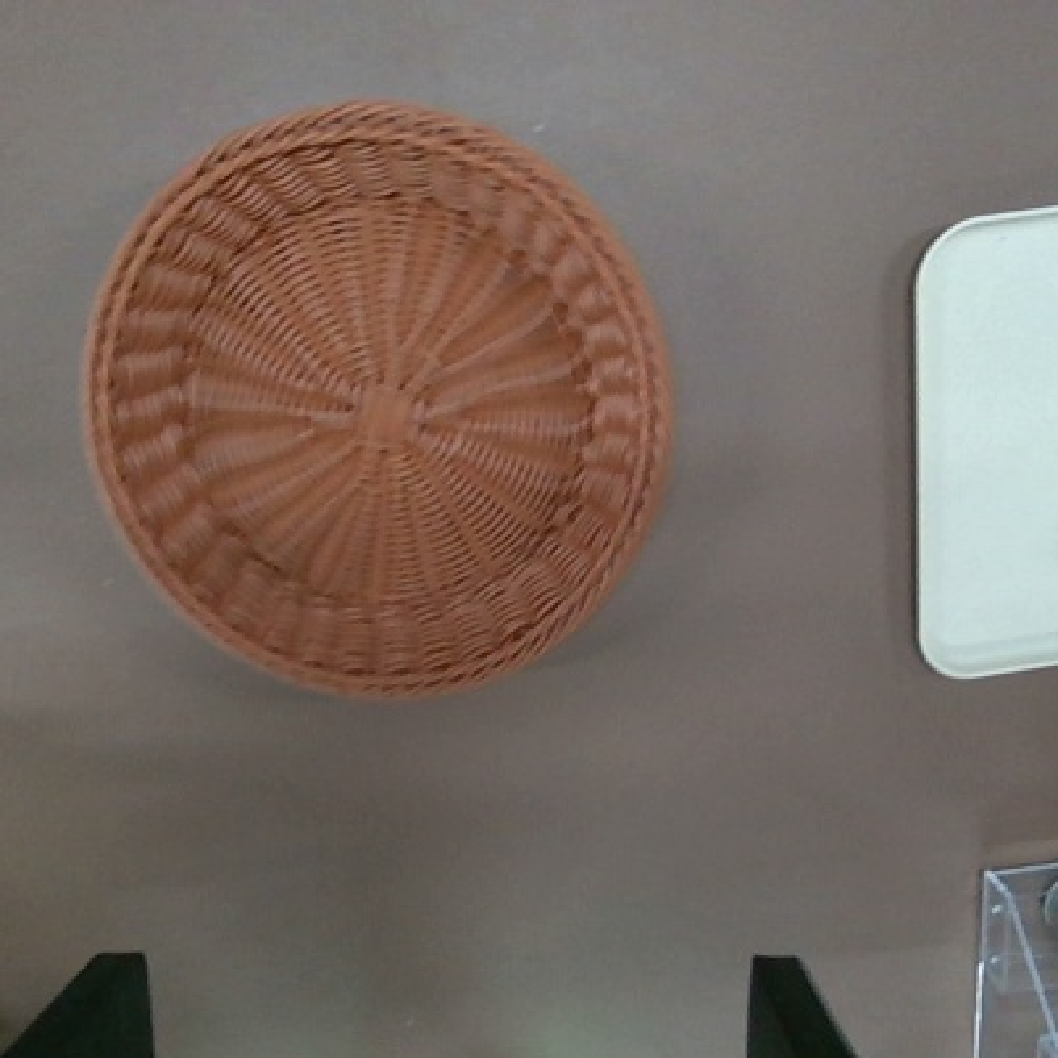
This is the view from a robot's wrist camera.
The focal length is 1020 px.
which way does the tray located at (1025, 472) need to move to get to the basket located at (377, 396)? left or right? Return JSON.
=> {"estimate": "left"}
Would the basket located at (377, 396) turn out narrow enough for fingers spreading to 0.2 metres? Return JSON.
=> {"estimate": false}
